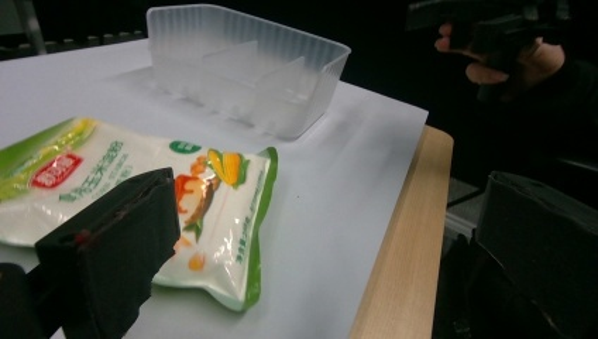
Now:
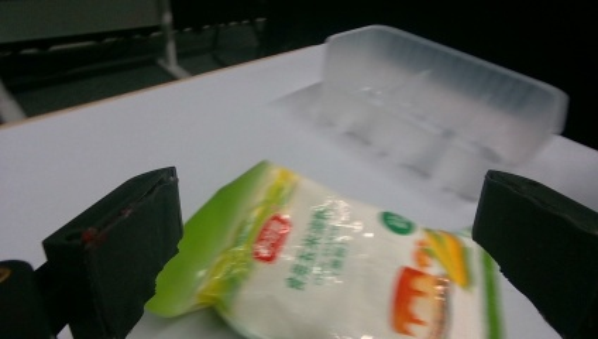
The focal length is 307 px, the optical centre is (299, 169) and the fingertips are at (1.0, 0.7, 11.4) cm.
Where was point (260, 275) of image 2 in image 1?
[33, 196]
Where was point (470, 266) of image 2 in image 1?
[244, 171]
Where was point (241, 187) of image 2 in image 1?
[37, 136]
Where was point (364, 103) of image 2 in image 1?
[191, 67]
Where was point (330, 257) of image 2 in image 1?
[114, 178]
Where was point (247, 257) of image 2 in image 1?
[23, 186]
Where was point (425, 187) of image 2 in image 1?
[247, 134]
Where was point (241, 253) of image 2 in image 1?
[16, 182]
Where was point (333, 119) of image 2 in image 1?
[168, 88]
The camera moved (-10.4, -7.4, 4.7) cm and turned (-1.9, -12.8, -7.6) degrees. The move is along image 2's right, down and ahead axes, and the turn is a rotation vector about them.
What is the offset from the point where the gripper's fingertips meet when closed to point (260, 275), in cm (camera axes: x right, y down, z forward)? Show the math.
Match in image 1: (33, 196)
Lens distortion: small
Corrected for the turn = (33, 196) rotated by (1.9, 12.8, 7.6) degrees = (135, 156)
Shift in x = 135 − 260 = -125 px
Pixels from centre = 135 − 299 = -164 px
Depth = (focal length × move right − pixels from centre × move ahead) ÷ shift = (307 × (-10.4) − (-164) × 4.7) ÷ (-125) = (-3192.8 − (-770.8)) ÷ (-125) = -2422 ÷ (-125) = 19.4 cm
Right of the camera = (x − centre x) × depth ÷ focal length = (260 − 299) × 19.4 ÷ 307 = -2.5 cm
Down from the camera = (y − centre y) × depth ÷ focal length = (275 − 169) × 19.4 ÷ 307 = 6.7 cm
Offset = (right, down, depth) − fingertips = (-2.5, 6.7, 19.4) − (1.0, 0.7, 11.4) = (-3.5, 6.0, 8.0) cm
Between the fingers? no
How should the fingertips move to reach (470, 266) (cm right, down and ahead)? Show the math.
Match in image 1: (244, 171)
Lens distortion: small
Corrected for the turn = (244, 171) rotated by (1.9, 12.8, 7.6) degrees = (314, 158)
Shift in x = 314 − 470 = -156 px
Pixels from centre = 314 − 299 = 15 px
Depth = (focal length × move right − pixels from centre × move ahead) ÷ shift = (307 × (-10.4) − 15 × 4.7) ÷ (-156) = (-3192.8 − 70.5) ÷ (-156) = -3263.3 ÷ (-156) = 20.9 cm
Right of the camera ≈ 11.8 cm
Down from the camera ≈ 6.6 cm
Offset = (right, down, depth) − fingertips = (11.8, 6.6, 20.9) − (1.0, 0.7, 11.4) = (10.8, 5.9, 9.5) cm
Between the fingers? no
